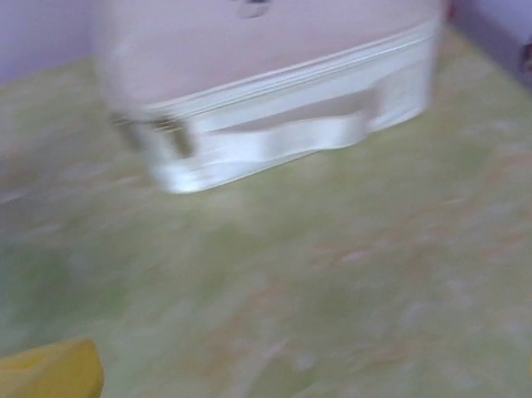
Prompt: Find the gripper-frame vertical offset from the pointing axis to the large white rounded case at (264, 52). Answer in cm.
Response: 3 cm up

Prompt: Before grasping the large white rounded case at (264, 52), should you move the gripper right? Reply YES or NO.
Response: NO

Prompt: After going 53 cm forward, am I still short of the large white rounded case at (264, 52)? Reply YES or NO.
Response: NO

